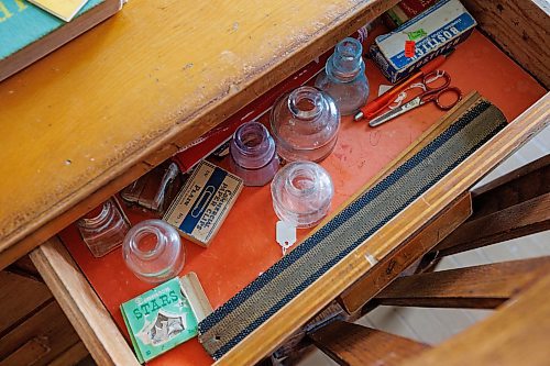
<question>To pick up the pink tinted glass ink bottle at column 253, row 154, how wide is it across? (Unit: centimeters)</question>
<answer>Roughly 4.6 centimeters.</answer>
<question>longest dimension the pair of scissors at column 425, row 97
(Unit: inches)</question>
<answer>Roughly 4.0 inches.</answer>
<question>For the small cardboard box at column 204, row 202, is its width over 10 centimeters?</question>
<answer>No.</answer>
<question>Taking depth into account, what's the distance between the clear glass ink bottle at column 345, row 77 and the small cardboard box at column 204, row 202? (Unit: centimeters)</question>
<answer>Roughly 19.8 centimeters.</answer>
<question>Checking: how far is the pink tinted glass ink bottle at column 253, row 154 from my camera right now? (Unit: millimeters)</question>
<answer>Roughly 1081 millimeters.</answer>
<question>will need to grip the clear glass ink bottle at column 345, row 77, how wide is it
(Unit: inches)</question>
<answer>Roughly 2.0 inches.</answer>
